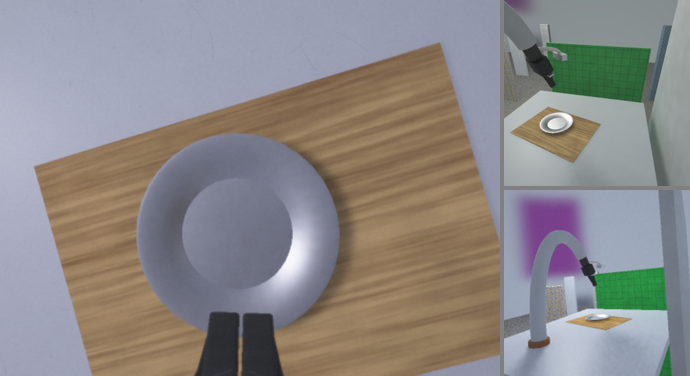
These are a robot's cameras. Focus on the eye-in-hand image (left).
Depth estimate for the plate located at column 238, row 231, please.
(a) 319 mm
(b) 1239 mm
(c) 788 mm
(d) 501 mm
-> a
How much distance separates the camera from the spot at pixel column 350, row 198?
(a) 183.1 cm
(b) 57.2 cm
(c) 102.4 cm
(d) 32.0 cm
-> d
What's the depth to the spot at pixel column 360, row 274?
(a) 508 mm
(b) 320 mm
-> b
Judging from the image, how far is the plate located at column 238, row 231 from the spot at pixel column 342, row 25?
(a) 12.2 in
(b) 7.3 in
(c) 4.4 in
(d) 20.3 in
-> b
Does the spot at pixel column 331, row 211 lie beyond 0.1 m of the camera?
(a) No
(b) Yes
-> b
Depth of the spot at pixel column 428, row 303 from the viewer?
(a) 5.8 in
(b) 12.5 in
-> b
